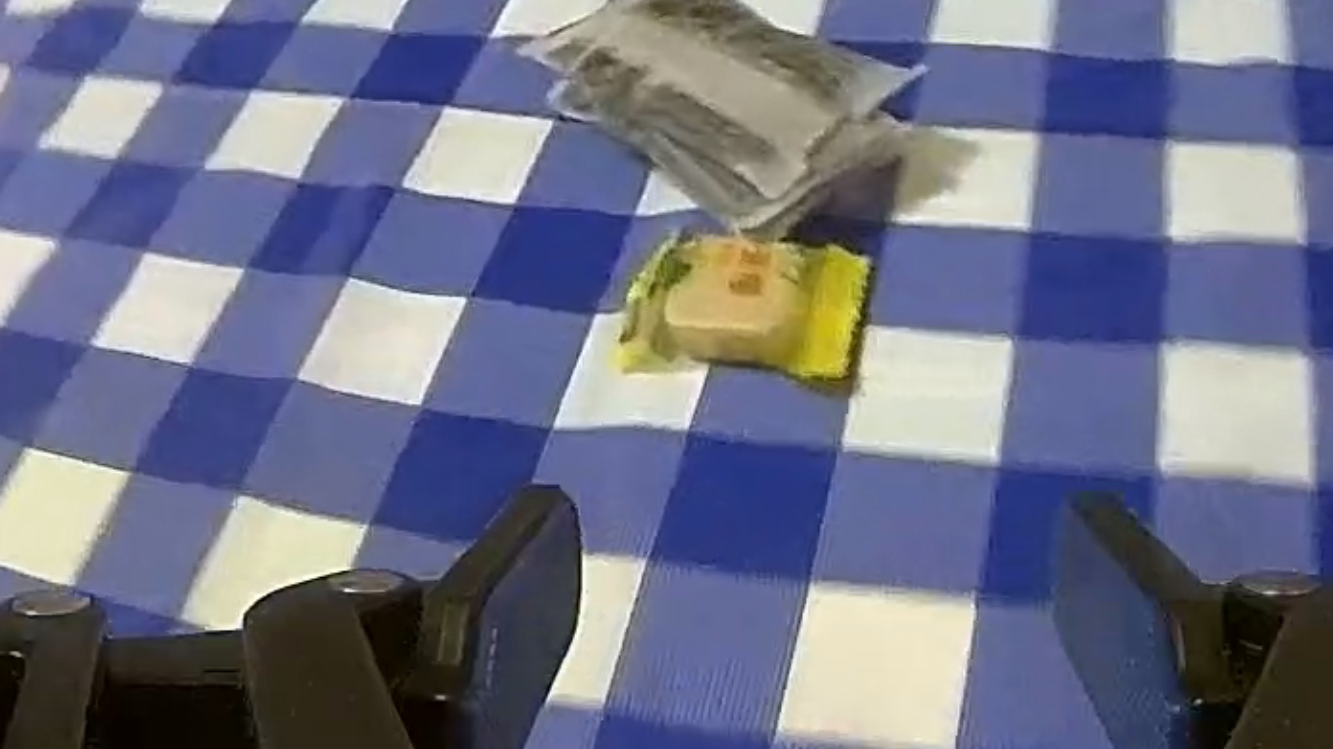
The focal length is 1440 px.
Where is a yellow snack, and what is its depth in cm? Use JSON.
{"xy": [717, 299], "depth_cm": 26.6}
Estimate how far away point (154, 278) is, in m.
0.300
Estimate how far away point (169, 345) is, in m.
0.285
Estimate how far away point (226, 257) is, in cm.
30.4
